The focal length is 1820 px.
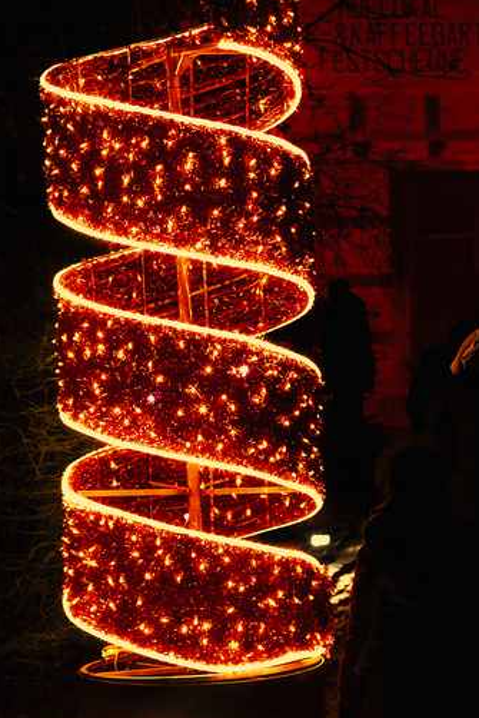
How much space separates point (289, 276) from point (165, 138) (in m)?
0.75

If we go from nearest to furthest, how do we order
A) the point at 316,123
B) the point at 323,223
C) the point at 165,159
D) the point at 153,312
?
the point at 165,159
the point at 153,312
the point at 323,223
the point at 316,123

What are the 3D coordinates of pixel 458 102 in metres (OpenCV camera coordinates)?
(2.36, -2.77, 19.63)

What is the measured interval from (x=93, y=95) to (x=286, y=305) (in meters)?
1.22

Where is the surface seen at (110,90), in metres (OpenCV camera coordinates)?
(-0.56, -1.16, 7.83)

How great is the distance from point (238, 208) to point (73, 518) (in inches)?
57.9

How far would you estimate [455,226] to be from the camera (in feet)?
64.9

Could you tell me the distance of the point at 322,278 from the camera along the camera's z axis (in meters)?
19.1

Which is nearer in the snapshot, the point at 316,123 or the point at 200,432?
the point at 200,432

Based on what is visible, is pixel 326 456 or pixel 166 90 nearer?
pixel 166 90

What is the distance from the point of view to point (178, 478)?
953 cm

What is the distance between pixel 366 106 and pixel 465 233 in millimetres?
1754

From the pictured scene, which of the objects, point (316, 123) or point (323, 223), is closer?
point (323, 223)

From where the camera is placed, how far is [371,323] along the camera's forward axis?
19.6 meters

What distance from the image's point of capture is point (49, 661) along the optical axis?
32.4 feet

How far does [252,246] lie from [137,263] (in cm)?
134

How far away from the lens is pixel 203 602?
719 centimetres

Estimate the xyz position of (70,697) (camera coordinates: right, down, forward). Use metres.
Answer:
(-0.91, 1.81, 9.75)

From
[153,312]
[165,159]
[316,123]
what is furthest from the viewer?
[316,123]

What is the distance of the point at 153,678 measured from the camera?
722cm

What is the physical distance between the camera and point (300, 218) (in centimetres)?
732

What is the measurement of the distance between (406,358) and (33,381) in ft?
37.3

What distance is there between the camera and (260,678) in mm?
7183
